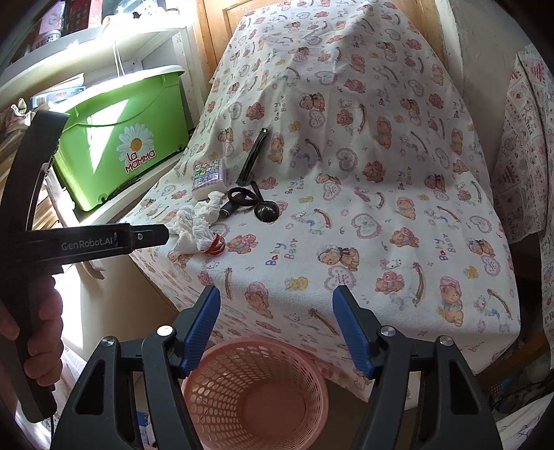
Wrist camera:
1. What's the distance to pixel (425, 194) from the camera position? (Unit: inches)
It's roughly 9.4 inches from the lens.
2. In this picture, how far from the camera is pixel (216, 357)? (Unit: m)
Maybe 0.339 meters.
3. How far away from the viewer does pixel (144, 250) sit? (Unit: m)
Looks like 0.254 meters.
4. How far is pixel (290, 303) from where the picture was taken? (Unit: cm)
Looks like 16.1 centimeters.
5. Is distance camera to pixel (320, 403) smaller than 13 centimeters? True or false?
false
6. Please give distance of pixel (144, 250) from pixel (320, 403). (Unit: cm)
Somewhere around 34.7 centimeters.
